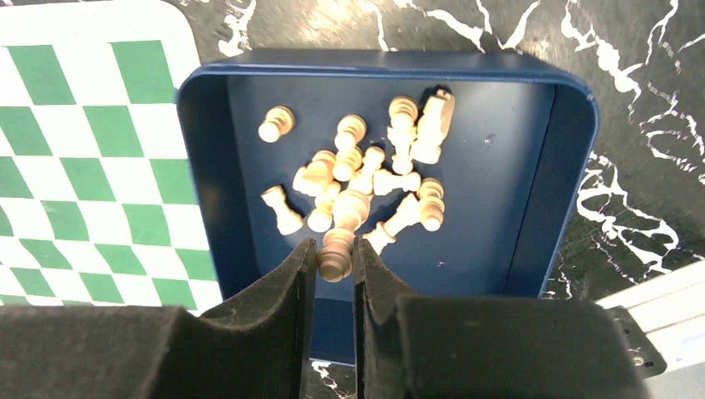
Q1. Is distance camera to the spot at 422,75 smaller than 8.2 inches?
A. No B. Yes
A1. B.

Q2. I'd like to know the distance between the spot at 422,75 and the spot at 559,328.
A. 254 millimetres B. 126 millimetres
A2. B.

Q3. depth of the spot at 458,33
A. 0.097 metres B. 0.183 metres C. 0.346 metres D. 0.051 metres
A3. B.

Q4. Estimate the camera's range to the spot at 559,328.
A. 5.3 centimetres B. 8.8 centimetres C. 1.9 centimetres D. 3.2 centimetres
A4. D.

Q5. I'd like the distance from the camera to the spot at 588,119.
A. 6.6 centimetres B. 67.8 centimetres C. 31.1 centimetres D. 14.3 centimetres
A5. D.

